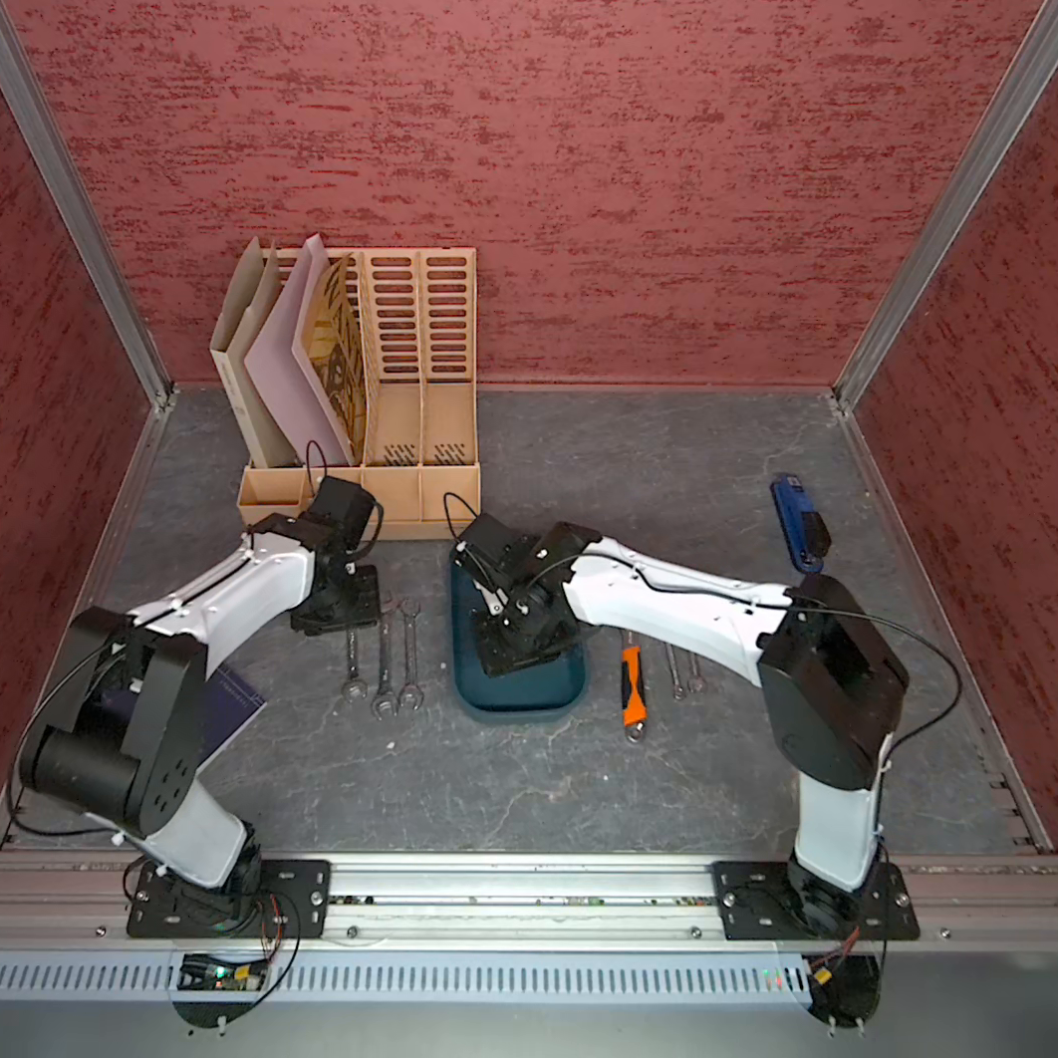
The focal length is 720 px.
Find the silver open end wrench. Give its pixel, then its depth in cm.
(411, 692), 89.7 cm
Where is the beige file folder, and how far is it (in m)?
(264, 441), 0.966 m
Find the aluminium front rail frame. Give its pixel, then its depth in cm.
(404, 930), 74.6 cm
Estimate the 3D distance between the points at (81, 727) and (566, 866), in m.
0.55
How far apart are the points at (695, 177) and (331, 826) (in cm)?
92.3
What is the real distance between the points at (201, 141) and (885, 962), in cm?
120.1
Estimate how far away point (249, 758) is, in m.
0.85
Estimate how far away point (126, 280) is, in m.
1.10
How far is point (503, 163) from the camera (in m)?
0.95
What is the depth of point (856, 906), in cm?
63.3
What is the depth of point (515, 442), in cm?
116.7
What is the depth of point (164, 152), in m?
0.94
